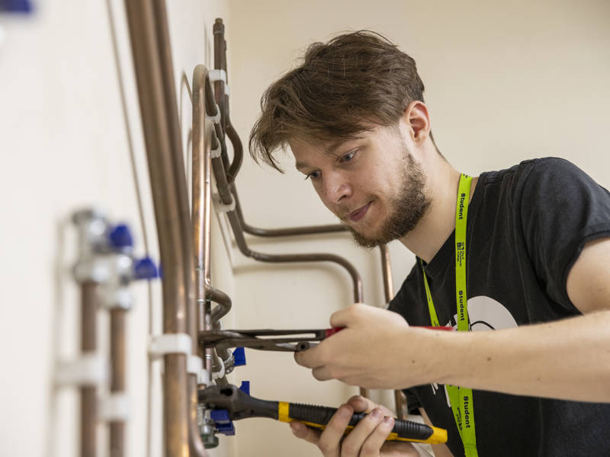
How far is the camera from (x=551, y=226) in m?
0.84

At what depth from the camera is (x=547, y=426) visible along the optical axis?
36.4 inches

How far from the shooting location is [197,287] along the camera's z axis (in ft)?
2.61

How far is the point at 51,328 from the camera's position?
442mm

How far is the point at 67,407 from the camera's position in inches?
18.2

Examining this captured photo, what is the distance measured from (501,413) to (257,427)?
24.9 inches

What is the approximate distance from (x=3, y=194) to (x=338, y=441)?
598 millimetres

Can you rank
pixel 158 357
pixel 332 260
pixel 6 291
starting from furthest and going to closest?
pixel 332 260 > pixel 158 357 > pixel 6 291

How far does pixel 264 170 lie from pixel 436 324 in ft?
2.25

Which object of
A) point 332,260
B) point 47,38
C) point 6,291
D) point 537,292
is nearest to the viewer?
point 6,291

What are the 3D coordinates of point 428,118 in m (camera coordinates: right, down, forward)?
(0.24, -0.22, 1.19)

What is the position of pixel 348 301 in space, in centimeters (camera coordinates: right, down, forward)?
(11, 18, 151)

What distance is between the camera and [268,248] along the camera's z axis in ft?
5.16

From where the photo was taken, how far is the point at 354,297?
4.85 ft

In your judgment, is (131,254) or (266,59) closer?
(131,254)

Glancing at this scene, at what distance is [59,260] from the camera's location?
18.0 inches

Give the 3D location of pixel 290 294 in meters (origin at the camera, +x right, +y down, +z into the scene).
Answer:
(-0.04, 0.17, 1.53)

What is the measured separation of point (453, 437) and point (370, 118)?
1.99 feet

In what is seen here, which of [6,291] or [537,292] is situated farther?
[537,292]

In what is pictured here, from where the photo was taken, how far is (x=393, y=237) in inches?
44.8

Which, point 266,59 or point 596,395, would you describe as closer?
point 596,395

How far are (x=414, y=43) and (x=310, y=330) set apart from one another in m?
1.20

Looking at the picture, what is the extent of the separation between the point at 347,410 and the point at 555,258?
0.35 metres
